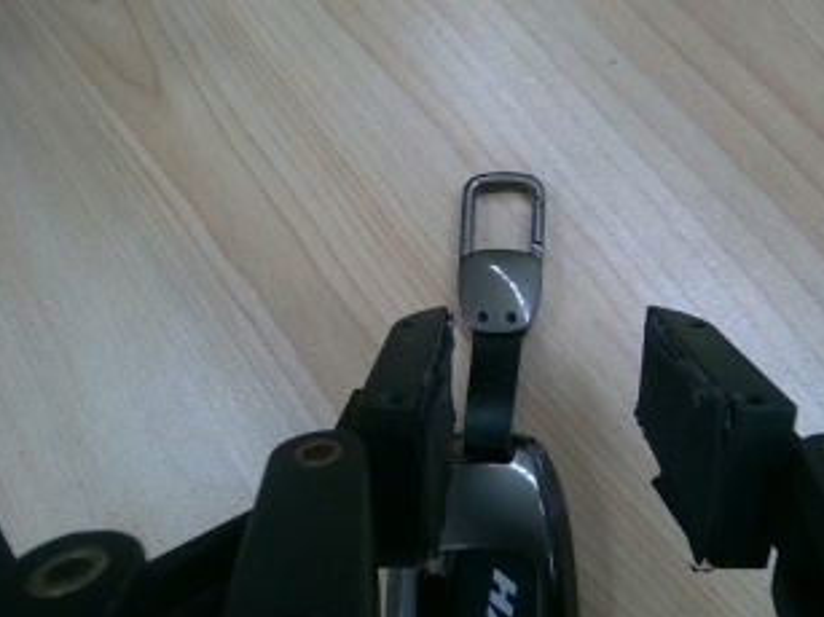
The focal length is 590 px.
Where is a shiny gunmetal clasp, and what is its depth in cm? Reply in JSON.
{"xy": [500, 274], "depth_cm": 14.1}
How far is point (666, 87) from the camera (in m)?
0.156
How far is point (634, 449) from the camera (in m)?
0.141
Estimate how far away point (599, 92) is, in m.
0.157
